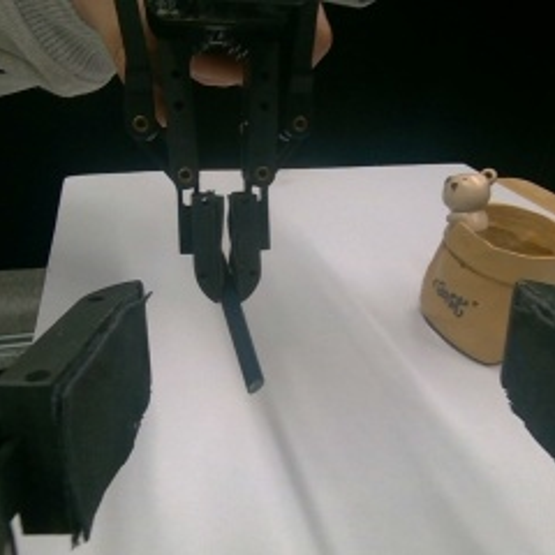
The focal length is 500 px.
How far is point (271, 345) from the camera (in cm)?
30.9
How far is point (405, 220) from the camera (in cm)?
49.3
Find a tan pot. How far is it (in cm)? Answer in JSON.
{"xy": [528, 239], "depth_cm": 32.3}
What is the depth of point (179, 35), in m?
0.167
